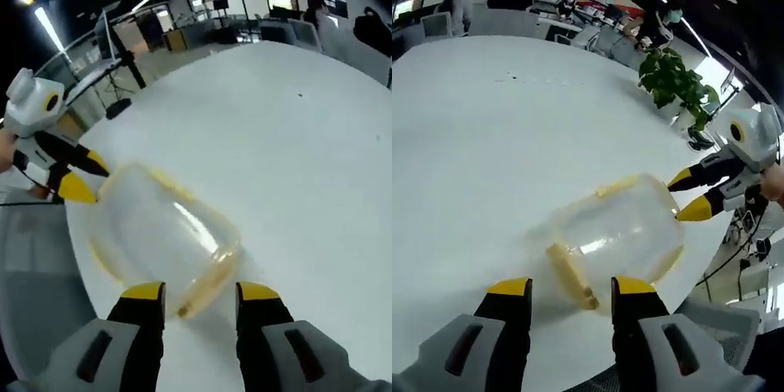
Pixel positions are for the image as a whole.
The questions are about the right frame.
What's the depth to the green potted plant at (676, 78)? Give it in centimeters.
47.8 centimeters or so.
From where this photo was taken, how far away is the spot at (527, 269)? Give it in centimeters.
The depth is 17.1 centimeters.
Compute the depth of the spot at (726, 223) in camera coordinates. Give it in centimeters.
Maybe 50.2 centimeters.
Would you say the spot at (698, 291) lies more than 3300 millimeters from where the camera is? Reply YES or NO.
NO
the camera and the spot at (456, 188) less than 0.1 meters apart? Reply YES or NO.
NO
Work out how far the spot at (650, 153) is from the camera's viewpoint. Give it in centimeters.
Approximately 41.2 centimeters.
